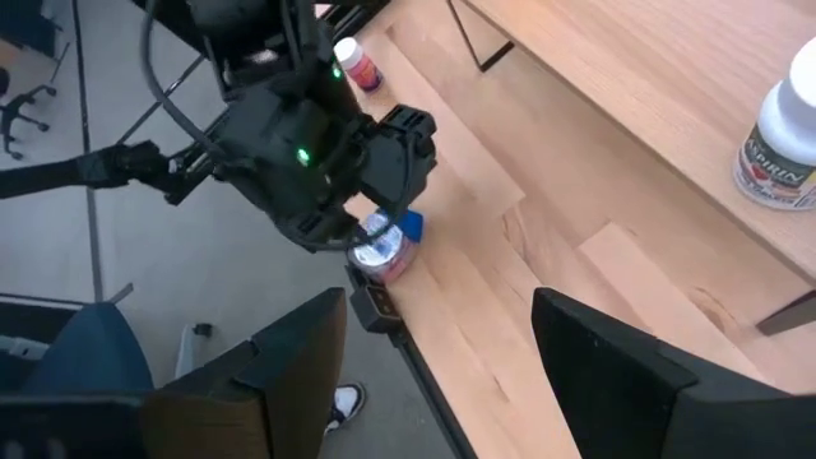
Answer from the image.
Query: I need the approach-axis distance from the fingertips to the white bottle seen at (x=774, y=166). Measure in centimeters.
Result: ~10.2 cm
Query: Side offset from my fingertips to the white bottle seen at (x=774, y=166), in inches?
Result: Right by 6.7 in
